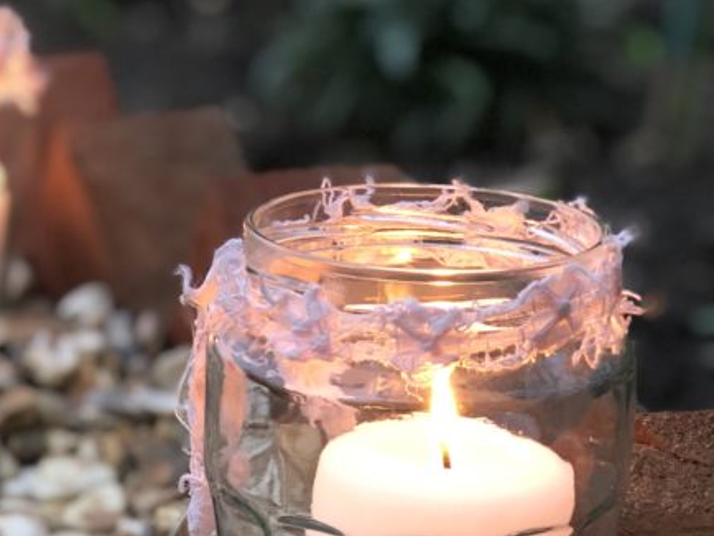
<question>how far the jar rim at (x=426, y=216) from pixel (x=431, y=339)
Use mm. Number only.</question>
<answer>59</answer>
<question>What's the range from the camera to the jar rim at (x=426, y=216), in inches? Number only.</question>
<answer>31.8</answer>
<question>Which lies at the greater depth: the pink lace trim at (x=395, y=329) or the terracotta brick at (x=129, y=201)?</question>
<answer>terracotta brick</answer>
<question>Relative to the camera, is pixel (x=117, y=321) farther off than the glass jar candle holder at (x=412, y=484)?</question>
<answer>yes</answer>
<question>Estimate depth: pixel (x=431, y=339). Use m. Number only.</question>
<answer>0.757</answer>
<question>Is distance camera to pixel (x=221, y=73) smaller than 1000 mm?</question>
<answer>no</answer>
